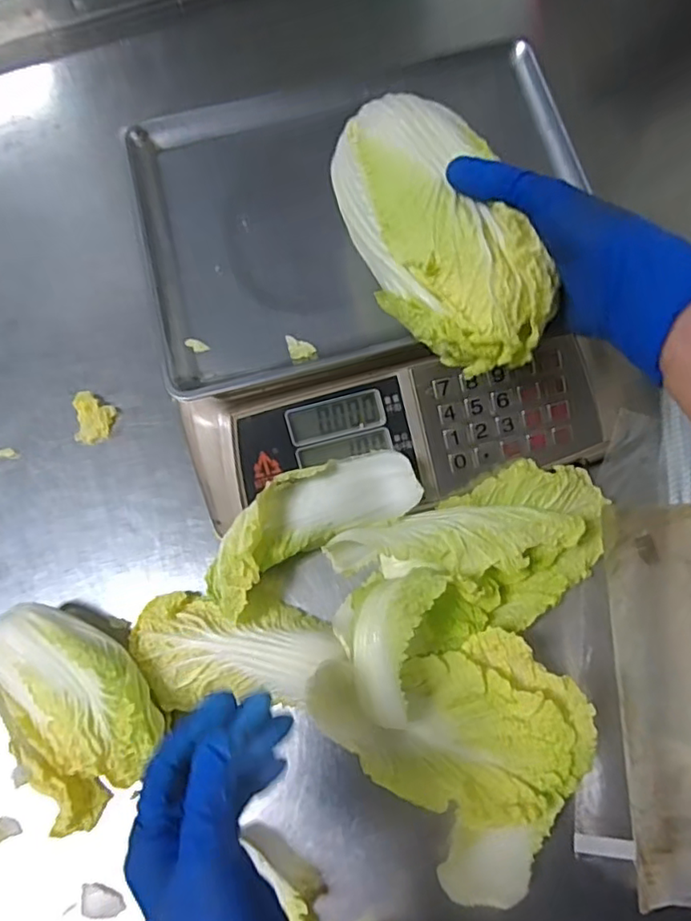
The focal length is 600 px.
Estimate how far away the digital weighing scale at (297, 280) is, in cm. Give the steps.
Edges: (151, 280), (587, 185)
Real size ≈ 37.1 cm
Size in pixels = √((587 - 151)² + (280 - 185)²) = 446 px
Distance = focal length · real size / size in pixels = 600 · 37.1 / 446 = 49.9 cm
